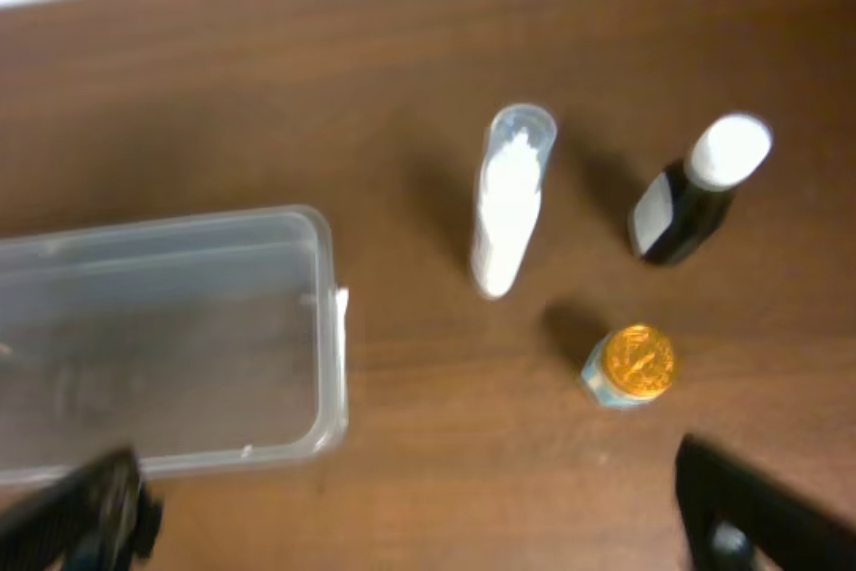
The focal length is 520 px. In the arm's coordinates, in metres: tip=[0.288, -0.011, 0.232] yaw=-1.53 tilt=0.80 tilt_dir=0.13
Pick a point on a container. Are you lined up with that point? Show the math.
Container: pixel (631, 367)
Spot straight below the gripper: (424, 478)
Error right in the picture ≈ 0.116 m
Error up in the picture ≈ 0.057 m
Picture right, in the arm's axes = (cos(yaw), sin(yaw)) = (cos(-1.53), sin(-1.53)) = (0.041, -0.999)
Picture up, in the arm's axes = (-sin(yaw), cos(yaw)) = (0.999, 0.041)
Move = error right × picture right + error up × picture up = 0.116 × (0.041, -0.999) + 0.057 × (0.999, 0.041) = (0.062, -0.114) m
Target = tip + move = (0.288, -0.011) + (0.062, -0.114) = (0.350, -0.125) m
Distance to move = √(0.062² + (-0.114)²) = 0.130 m
Lined up (within 0.02 m)? 0.130 ≥ 0.02, so no
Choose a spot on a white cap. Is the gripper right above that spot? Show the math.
White cap: pixel (733, 145)
Spot straight below the gripper: (424, 478)
Error right in the picture ≈ 0.160 m
Error up in the picture ≈ 0.155 m
Picture right, in the arm's axes = (cos(yaw), sin(yaw)) = (cos(-1.53), sin(-1.53)) = (0.041, -0.999)
Picture up, in the arm's axes = (-sin(yaw), cos(yaw)) = (0.999, 0.041)
Move = error right × picture right + error up × picture up = 0.160 × (0.041, -0.999) + 0.155 × (0.999, 0.041) = (0.161, -0.153) m
Target = tip + move = (0.288, -0.011) + (0.161, -0.153) = (0.449, -0.164) m
Distance to move = √(0.161² + (-0.153)²) = 0.222 m
Lined up (within 0.02 m)? 0.222 ≥ 0.02, so no
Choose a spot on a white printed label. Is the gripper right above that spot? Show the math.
White printed label: pixel (652, 213)
Spot straight below the gripper: (424, 478)
Error right in the picture ≈ 0.147 m
Error up in the picture ≈ 0.155 m
Picture right, in the arm's axes = (cos(yaw), sin(yaw)) = (cos(-1.53), sin(-1.53)) = (0.041, -0.999)
Picture up, in the arm's axes = (-sin(yaw), cos(yaw)) = (0.999, 0.041)
Move = error right × picture right + error up × picture up = 0.147 × (0.041, -0.999) + 0.155 × (0.999, 0.041) = (0.161, -0.140) m
Target = tip + move = (0.288, -0.011) + (0.161, -0.140) = (0.449, -0.151) m
Distance to move = √(0.161² + (-0.140)²) = 0.213 m
Lined up (within 0.02 m)? 0.213 ≥ 0.02, so no
